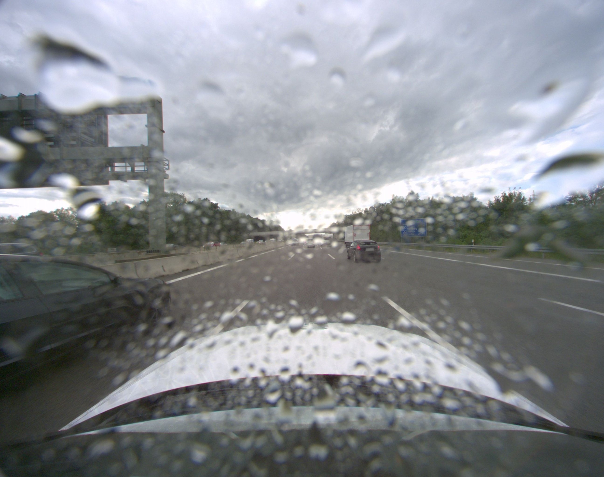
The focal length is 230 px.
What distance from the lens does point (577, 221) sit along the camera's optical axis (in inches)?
890

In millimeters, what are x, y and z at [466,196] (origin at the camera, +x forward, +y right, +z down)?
(49563, 35105, -8830)

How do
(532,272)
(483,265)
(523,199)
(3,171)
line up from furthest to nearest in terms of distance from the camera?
(523,199), (3,171), (483,265), (532,272)

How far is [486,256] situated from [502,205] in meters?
20.5

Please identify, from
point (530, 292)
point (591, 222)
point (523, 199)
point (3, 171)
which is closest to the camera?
point (530, 292)

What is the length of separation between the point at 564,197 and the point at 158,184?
1545 inches

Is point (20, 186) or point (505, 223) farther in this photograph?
point (505, 223)

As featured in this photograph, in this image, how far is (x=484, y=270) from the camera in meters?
10.6

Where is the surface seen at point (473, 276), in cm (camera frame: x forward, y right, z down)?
(883, 652, 152)

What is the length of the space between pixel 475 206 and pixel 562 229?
24005mm

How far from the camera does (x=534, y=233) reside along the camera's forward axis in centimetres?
2733

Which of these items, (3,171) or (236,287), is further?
(3,171)

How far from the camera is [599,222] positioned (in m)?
20.8

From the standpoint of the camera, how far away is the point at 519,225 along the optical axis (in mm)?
29105

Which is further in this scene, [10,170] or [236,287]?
[10,170]

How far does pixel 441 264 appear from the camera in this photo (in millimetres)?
12929

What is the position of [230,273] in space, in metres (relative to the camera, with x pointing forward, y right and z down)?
(10.84, -3.65, 1.73)

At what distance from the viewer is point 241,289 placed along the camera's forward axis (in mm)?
7246

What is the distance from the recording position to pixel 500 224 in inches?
1240

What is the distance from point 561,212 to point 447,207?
28.3 metres

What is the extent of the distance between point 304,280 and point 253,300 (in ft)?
10.0

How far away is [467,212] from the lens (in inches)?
1786

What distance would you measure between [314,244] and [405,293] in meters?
32.1
